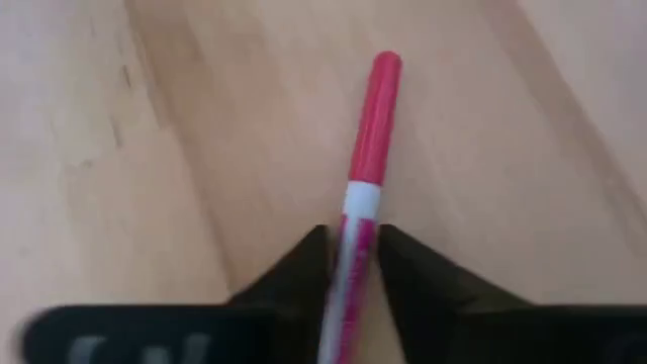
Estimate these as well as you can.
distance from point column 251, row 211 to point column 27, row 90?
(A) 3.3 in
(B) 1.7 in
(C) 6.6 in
A
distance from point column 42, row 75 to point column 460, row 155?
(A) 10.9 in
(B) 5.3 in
B
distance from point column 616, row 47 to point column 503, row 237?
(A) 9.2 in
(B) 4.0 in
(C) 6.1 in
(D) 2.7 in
D
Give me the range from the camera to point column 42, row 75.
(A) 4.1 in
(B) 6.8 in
A
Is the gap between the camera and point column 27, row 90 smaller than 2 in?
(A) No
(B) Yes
A
